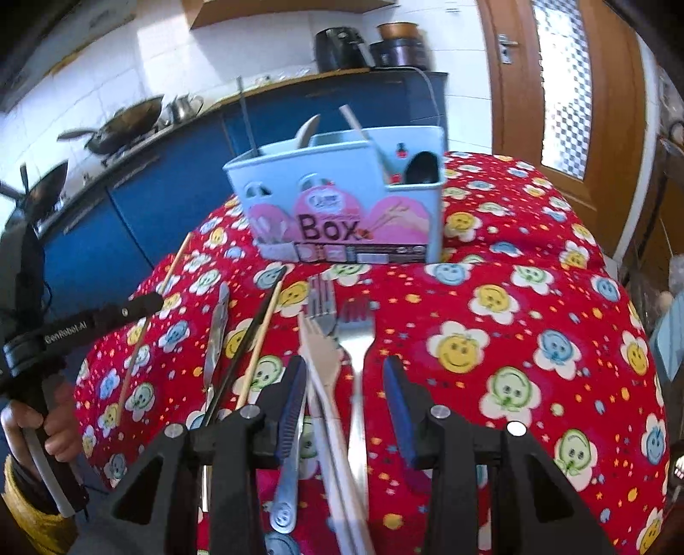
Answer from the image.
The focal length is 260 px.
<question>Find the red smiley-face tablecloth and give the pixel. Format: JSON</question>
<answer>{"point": [512, 342]}</answer>
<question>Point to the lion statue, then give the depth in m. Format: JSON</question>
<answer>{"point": null, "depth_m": null}</answer>
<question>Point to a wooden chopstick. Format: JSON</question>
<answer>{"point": [260, 320]}</answer>
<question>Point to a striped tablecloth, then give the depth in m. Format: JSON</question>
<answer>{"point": null, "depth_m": null}</answer>
